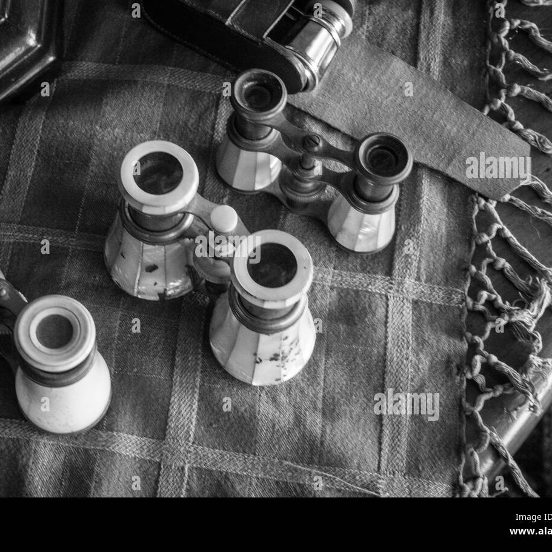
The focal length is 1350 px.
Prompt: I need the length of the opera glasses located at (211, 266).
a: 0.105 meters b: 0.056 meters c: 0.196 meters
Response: a

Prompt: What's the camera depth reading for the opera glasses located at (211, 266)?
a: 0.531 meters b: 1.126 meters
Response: a

